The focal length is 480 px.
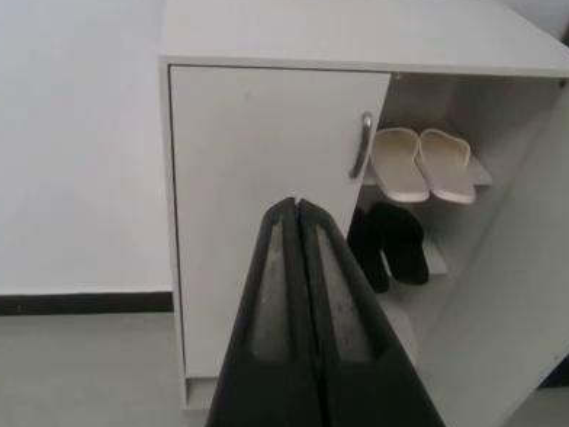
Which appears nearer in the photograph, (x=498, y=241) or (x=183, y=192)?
(x=183, y=192)

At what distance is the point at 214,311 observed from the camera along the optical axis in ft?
2.361

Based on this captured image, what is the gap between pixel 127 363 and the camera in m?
0.990

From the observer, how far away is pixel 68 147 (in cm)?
80.4

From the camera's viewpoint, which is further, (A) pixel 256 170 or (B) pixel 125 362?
(B) pixel 125 362

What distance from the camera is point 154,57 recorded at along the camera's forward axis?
0.732 meters

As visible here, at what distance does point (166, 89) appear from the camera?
1.537 feet

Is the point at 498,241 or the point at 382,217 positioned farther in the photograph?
the point at 382,217

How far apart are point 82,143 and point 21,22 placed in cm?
20.3

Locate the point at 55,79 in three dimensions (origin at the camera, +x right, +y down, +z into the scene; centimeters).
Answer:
(-35.7, -20.9, 73.1)

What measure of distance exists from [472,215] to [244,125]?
453 mm

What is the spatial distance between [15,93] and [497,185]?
0.756m

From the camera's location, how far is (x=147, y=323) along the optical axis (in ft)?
3.473

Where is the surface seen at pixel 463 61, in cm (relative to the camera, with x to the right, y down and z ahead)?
(19.2, -16.4, 53.3)

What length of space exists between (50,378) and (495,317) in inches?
33.70

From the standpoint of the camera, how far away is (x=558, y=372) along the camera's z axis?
1054 millimetres

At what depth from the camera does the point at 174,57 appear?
1.499 feet
